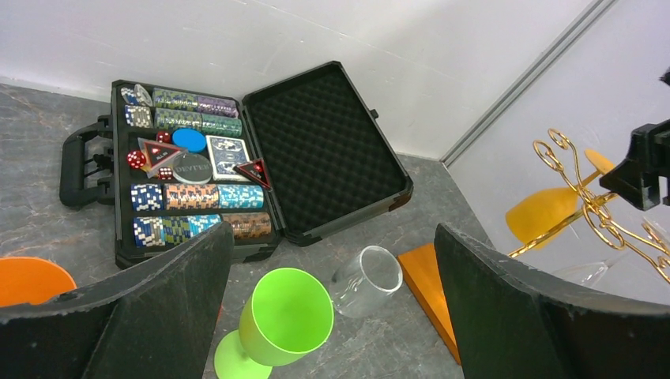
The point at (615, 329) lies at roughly 0.054 meters from the camera.
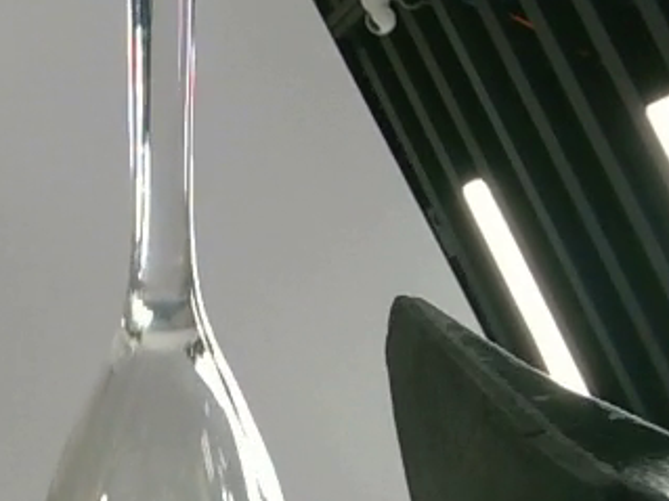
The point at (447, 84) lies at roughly 2.836 meters from the camera.
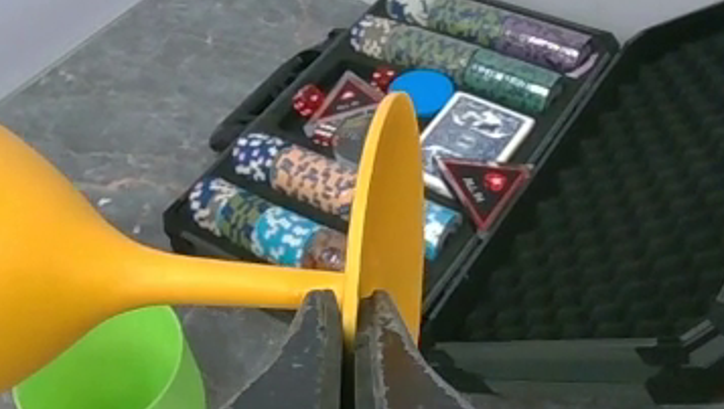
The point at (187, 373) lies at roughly 0.419 meters from the camera.
